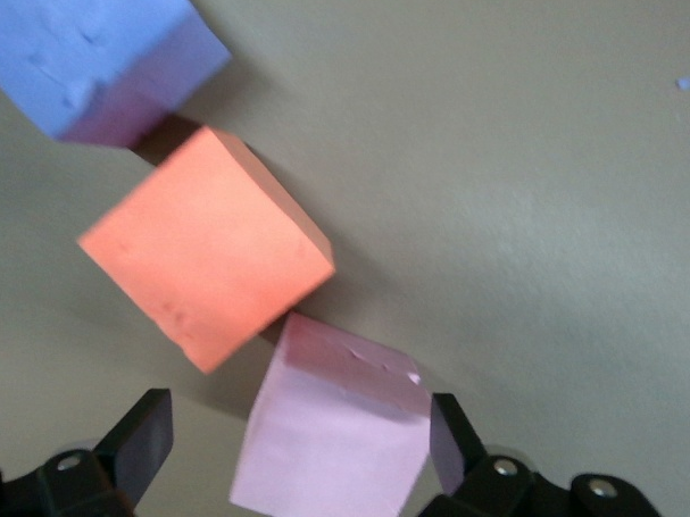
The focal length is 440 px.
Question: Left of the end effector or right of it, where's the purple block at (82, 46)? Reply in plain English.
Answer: With respect to the fingers, the purple block at (82, 46) is located on the left.

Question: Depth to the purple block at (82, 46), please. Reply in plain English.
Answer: Measured from the camera, the purple block at (82, 46) is 13.5cm away.

